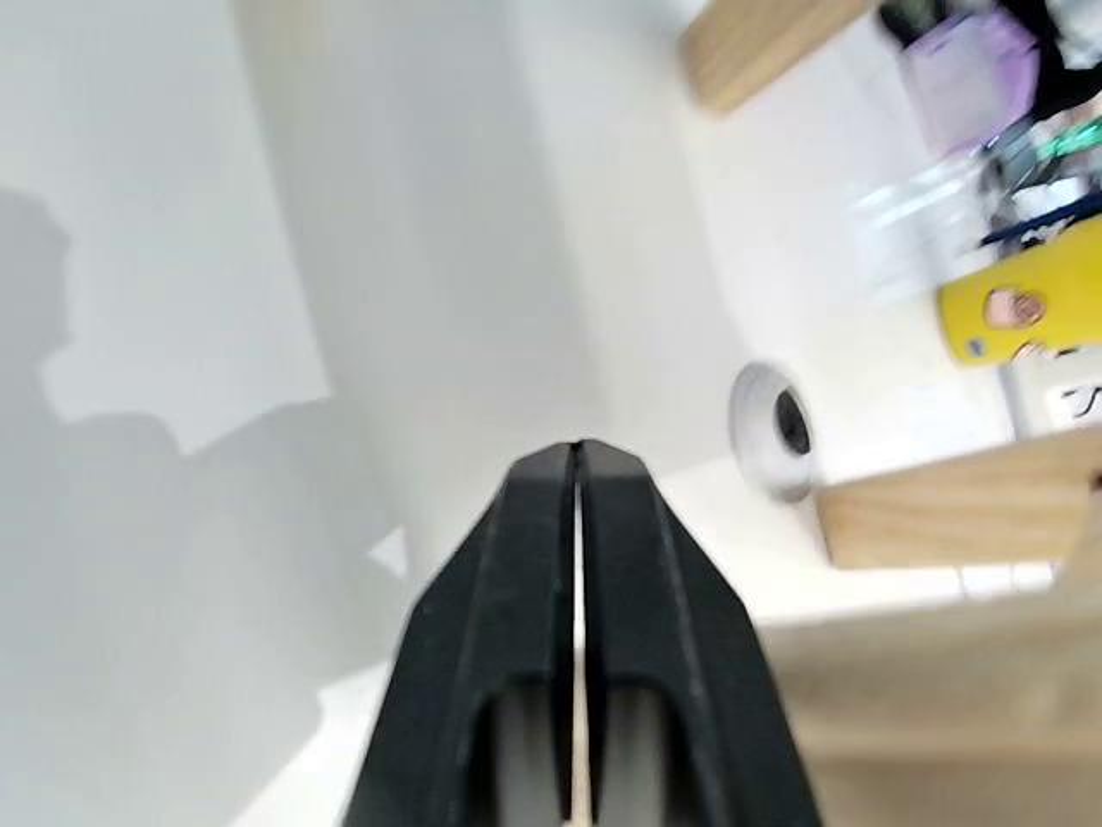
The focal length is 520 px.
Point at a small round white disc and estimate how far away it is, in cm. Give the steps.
Location: (767, 429)
Edges: (759, 362), (781, 502)
Apparent size = √((781 - 759)² + (502 - 362)²) = 142 px
Actual size ≈ 6.1 cm
Depth = focal length · actual size / apparent size = 520 · 6.1 / 142 = 22.3 cm
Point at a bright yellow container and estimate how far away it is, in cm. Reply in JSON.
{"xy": [1052, 283], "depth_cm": 33.6}
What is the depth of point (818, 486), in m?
0.232
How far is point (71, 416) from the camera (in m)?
0.089
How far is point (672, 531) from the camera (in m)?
0.072
